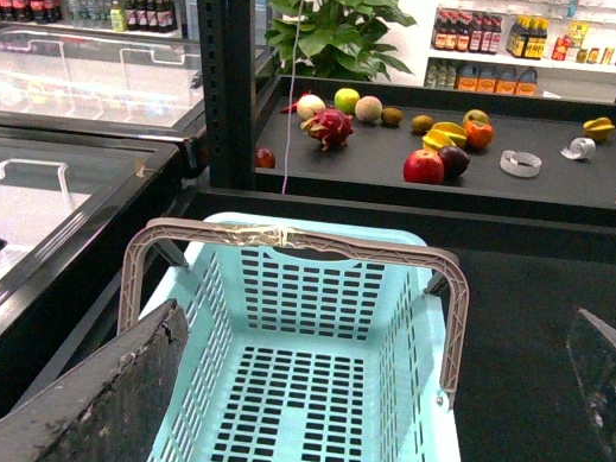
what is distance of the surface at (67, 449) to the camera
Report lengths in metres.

0.066 metres or so.

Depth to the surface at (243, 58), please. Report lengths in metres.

Close to 0.826 metres.

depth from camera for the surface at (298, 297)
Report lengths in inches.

Maybe 26.2 inches.

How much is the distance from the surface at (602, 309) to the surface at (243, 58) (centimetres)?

Around 75.3 centimetres.

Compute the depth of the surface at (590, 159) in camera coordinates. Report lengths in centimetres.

It's roughly 133.3 centimetres from the lens.

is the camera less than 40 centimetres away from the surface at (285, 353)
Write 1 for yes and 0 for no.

0

